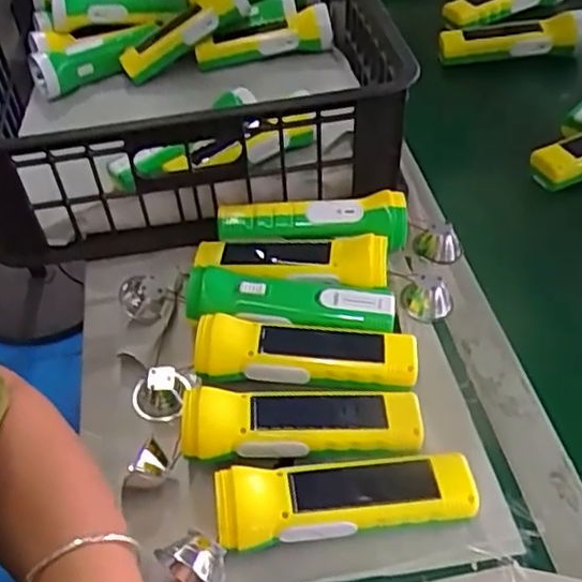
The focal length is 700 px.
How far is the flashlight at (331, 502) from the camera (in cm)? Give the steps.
Opposite edges: (214, 510), (478, 494)
Real size: about 16.9 cm
Apparent size = sqrt((478 - 214)^2 + (510 - 494)^2) = 264 px
Depth = focal length * real size / apparent size = 700 * 16.9 / 264 = 44.8 cm
